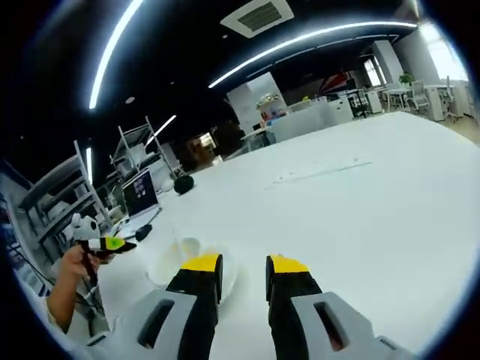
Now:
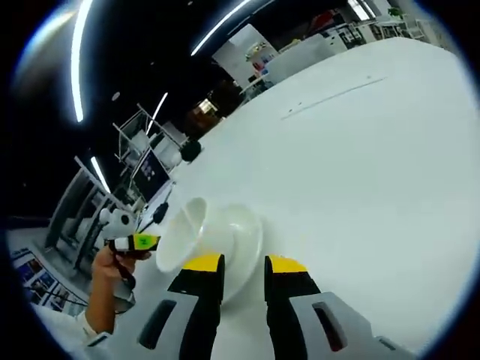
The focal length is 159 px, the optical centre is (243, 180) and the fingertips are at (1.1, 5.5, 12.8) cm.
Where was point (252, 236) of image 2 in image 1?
[230, 271]
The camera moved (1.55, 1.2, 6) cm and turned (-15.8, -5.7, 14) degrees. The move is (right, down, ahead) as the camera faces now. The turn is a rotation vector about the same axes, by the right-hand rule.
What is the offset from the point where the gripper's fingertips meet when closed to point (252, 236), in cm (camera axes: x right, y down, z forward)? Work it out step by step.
Match in image 1: (230, 271)
Lens distortion: too large to triangulate
Depth ≈ 16.9 cm
Right of the camera ≈ 1.0 cm
Down from the camera ≈ 6.2 cm
From the fingertips = (right, down, depth) - fingertips = (1.0, 6.2, 16.9) - (1.1, 5.5, 12.8) = (-0.1, 0.7, 4.1) cm
If I closed now, would that point be between the fingertips? no
